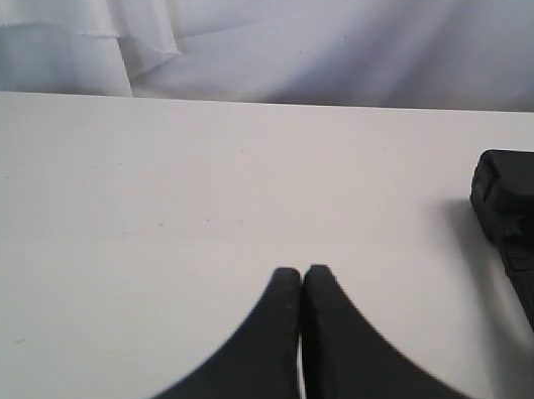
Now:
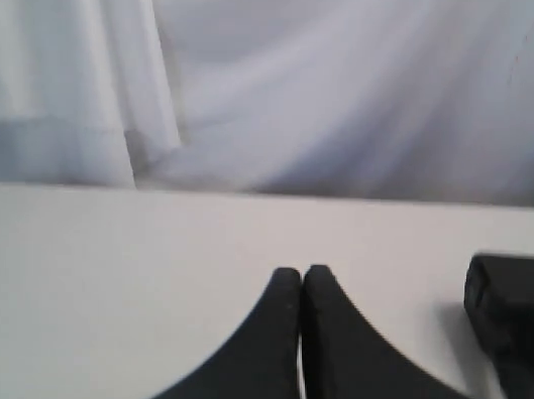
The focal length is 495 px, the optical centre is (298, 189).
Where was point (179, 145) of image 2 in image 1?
[176, 53]
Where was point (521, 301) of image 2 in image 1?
[530, 192]
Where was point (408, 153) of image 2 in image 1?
[417, 58]
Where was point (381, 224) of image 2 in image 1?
[387, 128]
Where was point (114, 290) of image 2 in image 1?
[116, 192]
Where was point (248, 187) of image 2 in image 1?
[250, 97]
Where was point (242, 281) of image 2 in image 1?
[245, 183]
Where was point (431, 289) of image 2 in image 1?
[437, 189]
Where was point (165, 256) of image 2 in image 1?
[166, 161]
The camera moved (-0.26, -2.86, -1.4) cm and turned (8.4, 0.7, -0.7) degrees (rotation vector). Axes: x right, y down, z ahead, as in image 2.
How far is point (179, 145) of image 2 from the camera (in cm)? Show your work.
Match in image 1: (176, 53)
Lens distortion: small
Corrected for the turn = (176, 53) rotated by (-8.4, -0.7, 0.7) degrees = (174, 127)
Shift in y = 127 − 145 = -18 px
Pixels from centre = 127 − 189 = -62 px
Depth = (focal length × move down − pixels from centre × move ahead) ÷ shift = (495 × (-2.86) − (-62) × (-1.4)) ÷ (-18) = (-1415.7 − 86.8) ÷ (-18) = -1502.5 ÷ (-18) = 83.5 cm
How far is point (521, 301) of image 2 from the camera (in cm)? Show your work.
Match in image 1: (530, 192)
Lens distortion: small
Corrected for the turn = (530, 192) rotated by (-8.4, -0.7, 0.7) degrees = (525, 268)
Shift in y = 268 − 301 = -33 px
Pixels from centre = 268 − 189 = 79 px
Depth = (focal length × move down − pixels from centre × move ahead) ÷ shift = (495 × (-2.86) − 79 × (-1.4)) ÷ (-33) = (-1415.7 − (-110.6)) ÷ (-33) = -1305.1 ÷ (-33) = 39.5 cm
